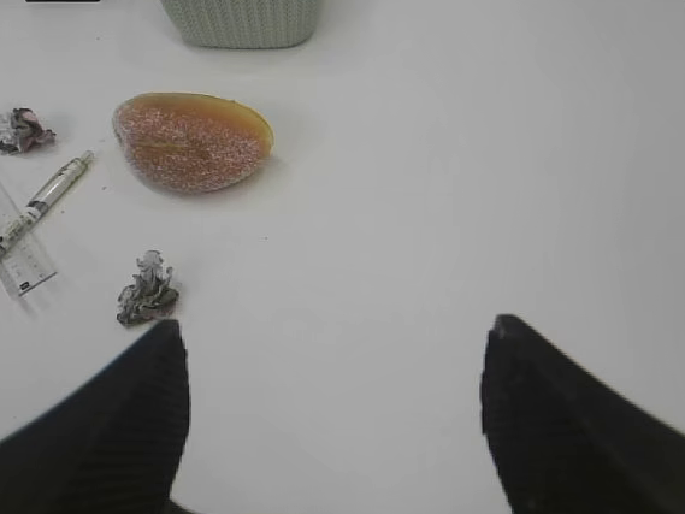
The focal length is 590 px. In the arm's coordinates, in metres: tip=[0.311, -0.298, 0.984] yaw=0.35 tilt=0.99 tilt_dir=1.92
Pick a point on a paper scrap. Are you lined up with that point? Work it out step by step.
Paper scrap: pixel (146, 289)
Going straight down, the gripper lands at: (322, 490)
Error right in the picture ~ -0.107 m
Error up in the picture ~ 0.110 m
Picture right, in the arm's axes = (cos(yaw), sin(yaw)) = (cos(0.35), sin(0.35)) = (0.939, 0.343)
Picture up, in the arm's axes = (-sin(yaw), cos(yaw)) = (-0.343, 0.939)
Move = error right * picture right + error up * picture up = -0.107 * (0.939, 0.343) + 0.110 * (-0.343, 0.939) = (-0.138, 0.067) m
Goal = tip + move = (0.311, -0.298) + (-0.138, 0.067) = (0.173, -0.231) m
Distance to move = sqrt((-0.138)**2 + 0.067**2) = 0.153 m
Lined up (within 0.02 m)? 0.153 >= 0.02, so no
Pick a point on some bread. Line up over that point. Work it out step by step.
Bread: pixel (192, 140)
Going straight down, the gripper lands at: (322, 490)
Error right in the picture ~ -0.085 m
Error up in the picture ~ 0.207 m
Picture right, in the arm's axes = (cos(yaw), sin(yaw)) = (cos(0.35), sin(0.35)) = (0.939, 0.343)
Picture up, in the arm's axes = (-sin(yaw), cos(yaw)) = (-0.343, 0.939)
Move = error right * picture right + error up * picture up = -0.085 * (0.939, 0.343) + 0.207 * (-0.343, 0.939) = (-0.151, 0.165) m
Goal = tip + move = (0.311, -0.298) + (-0.151, 0.165) = (0.160, -0.133) m
Distance to move = sqrt((-0.151)**2 + 0.165**2) = 0.224 m
Lined up before the move (within 0.02 m)? 0.224 >= 0.02, so no
